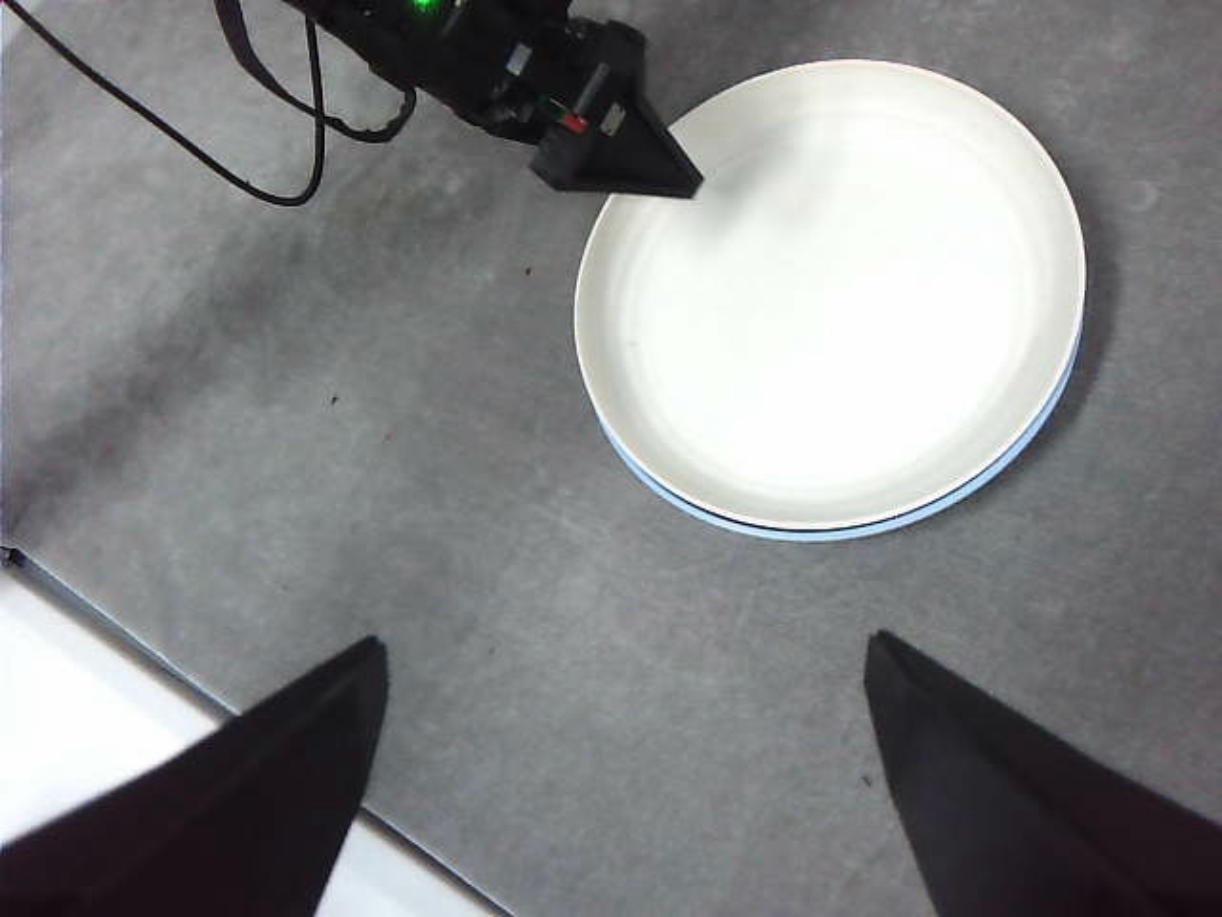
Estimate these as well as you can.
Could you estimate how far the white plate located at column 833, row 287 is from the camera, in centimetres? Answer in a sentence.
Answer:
The white plate located at column 833, row 287 is at a depth of 37.9 cm.
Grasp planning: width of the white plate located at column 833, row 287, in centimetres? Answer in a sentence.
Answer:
The white plate located at column 833, row 287 is approximately 20.9 cm in width.
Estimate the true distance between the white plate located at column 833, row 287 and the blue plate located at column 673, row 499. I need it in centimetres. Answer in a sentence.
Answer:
Measured in 3D, the distance from the white plate located at column 833, row 287 to the blue plate located at column 673, row 499 is 11.9 cm.
